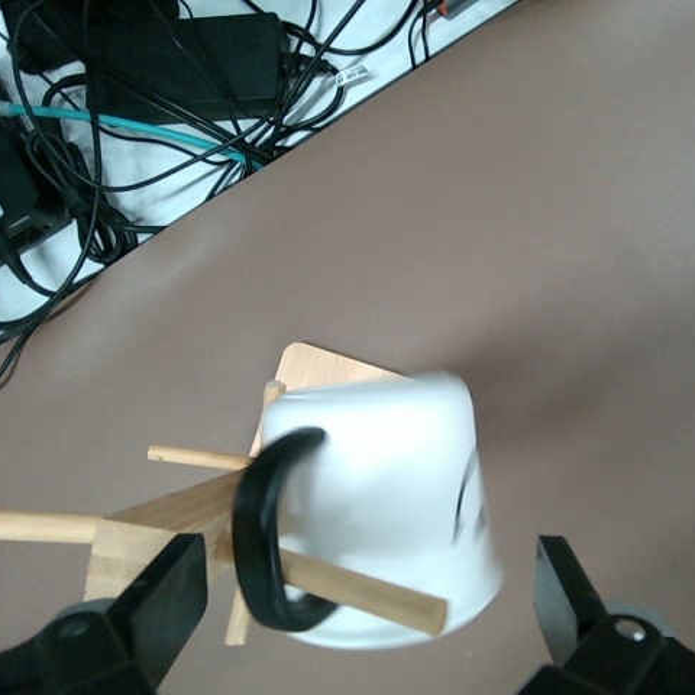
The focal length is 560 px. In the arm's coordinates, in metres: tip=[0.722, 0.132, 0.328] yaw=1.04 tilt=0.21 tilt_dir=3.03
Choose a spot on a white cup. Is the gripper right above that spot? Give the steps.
White cup: pixel (381, 503)
Where the gripper would land: (387, 539)
Error right in the image ≈ -0.001 m
Error up in the image ≈ 0.012 m
Image right, in the arm's axes = (cos(yaw), sin(yaw)) = (cos(1.04), sin(1.04)) = (0.506, 0.862)
Image up, in the arm's axes = (-sin(yaw), cos(yaw)) = (-0.862, 0.506)
Move = error right * image right + error up * image up = -0.001 * (0.506, 0.862) + 0.012 * (-0.862, 0.506) = (-0.011, 0.005) m
New position = tip + move = (0.722, 0.132) + (-0.011, 0.005) = (0.711, 0.137) m
Length of the move = sqrt((-0.011)^2 + 0.005^2) = 0.012 m
Lined up (within 0.02 m)? 0.012 < 0.02, so yes
